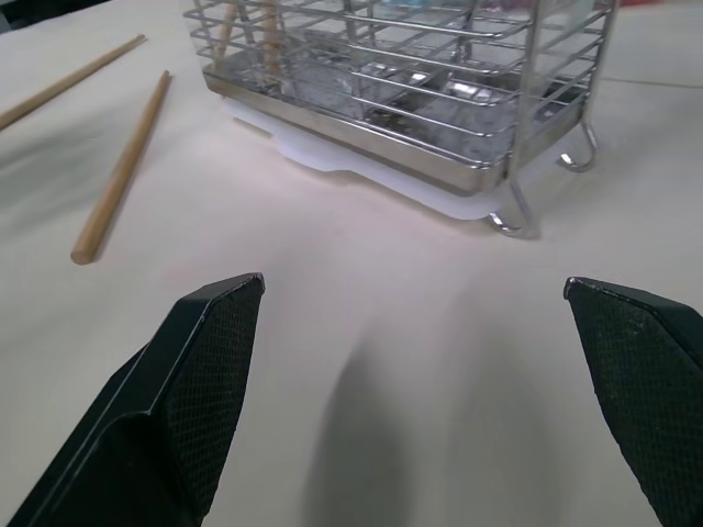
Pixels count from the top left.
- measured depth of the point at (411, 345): 0.135 metres
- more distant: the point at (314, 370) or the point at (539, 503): The point at (314, 370)
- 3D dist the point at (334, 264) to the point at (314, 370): 0.048 metres
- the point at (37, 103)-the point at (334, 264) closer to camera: The point at (334, 264)
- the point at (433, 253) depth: 0.165 metres
